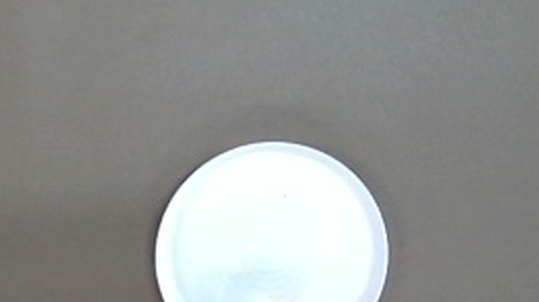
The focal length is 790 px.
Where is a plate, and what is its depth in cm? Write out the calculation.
Position in the image: (272, 225)
Edges: (157, 255), (388, 255)
Size in pixels = 388 - 157 = 231 px
Actual size ~ 18.5 cm
Distance = focal length * actual size / size in pixels = 790 * 18.5 / 231 = 63.3 cm
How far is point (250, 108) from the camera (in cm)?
62.2
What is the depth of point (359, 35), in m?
0.609
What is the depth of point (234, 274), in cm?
64.2
